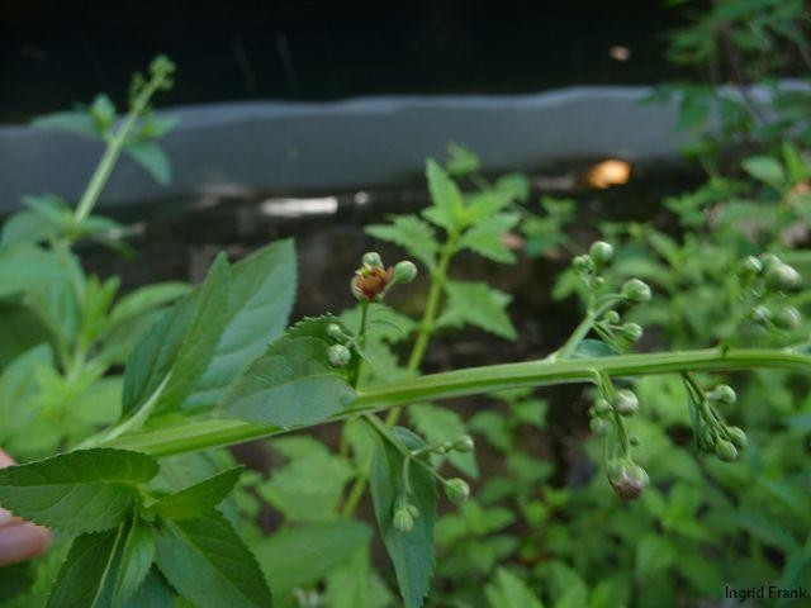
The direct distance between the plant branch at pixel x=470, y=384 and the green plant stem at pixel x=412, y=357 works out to 7.0 inches.
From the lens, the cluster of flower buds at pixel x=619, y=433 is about 8.5 inches away.
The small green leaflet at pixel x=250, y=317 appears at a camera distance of 11.0 inches.
